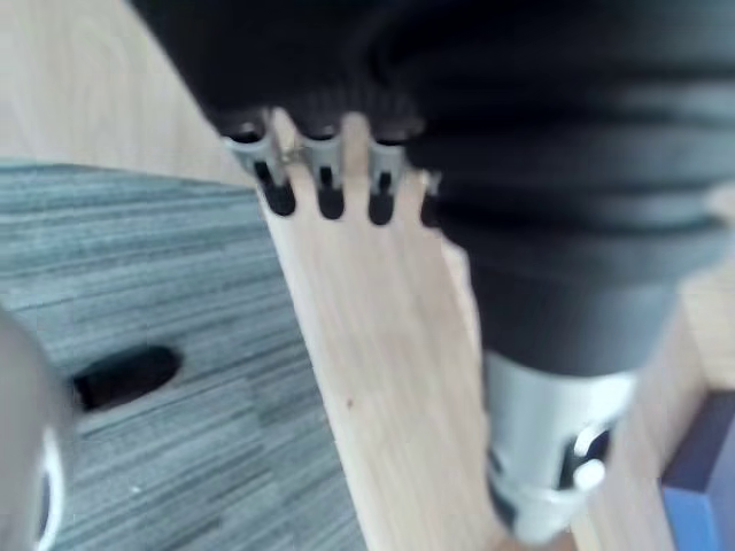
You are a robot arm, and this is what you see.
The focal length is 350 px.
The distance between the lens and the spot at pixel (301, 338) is 0.648 meters.
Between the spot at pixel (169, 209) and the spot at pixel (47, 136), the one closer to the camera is the spot at pixel (47, 136).
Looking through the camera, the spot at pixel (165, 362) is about 0.527 meters away.
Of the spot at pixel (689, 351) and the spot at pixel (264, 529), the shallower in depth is the spot at pixel (689, 351).
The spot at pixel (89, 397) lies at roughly 0.468 meters from the camera.
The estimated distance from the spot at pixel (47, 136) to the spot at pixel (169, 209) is 0.193 meters.
